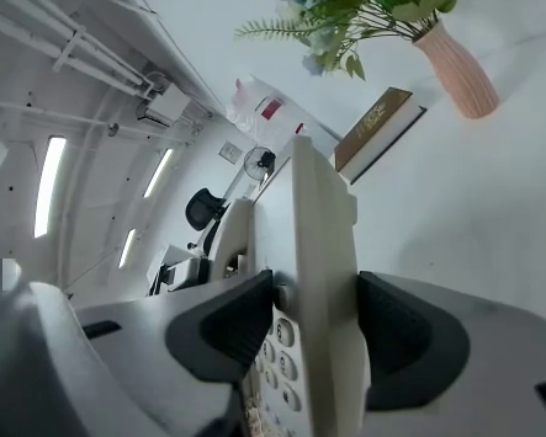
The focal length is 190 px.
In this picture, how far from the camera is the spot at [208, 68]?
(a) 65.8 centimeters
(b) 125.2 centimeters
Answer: b
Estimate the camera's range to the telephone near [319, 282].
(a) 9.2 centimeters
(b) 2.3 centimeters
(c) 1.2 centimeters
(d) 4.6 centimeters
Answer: a
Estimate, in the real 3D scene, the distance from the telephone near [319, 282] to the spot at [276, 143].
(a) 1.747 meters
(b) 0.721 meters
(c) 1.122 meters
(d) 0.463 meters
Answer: c
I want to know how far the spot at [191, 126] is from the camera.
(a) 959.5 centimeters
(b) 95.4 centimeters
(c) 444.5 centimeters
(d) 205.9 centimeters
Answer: c
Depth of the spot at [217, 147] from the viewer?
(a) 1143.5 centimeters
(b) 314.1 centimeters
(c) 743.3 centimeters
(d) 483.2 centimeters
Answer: d
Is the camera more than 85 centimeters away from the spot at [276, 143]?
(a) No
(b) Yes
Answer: b
